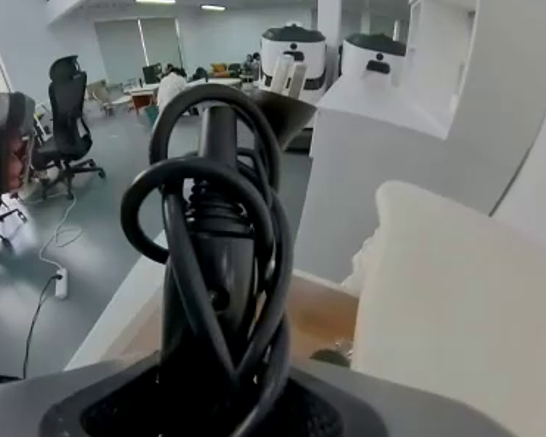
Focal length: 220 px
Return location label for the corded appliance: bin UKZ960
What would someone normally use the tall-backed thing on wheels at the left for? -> Sitting at a desk
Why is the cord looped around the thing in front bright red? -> It's black, not red.
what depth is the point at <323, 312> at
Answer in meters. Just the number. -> 0.289
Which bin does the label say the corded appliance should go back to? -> Bin UKZ960
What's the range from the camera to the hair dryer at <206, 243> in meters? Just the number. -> 0.081
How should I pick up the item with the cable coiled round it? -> Grip the body and the coiled cable together so no loose loop snags on anything.
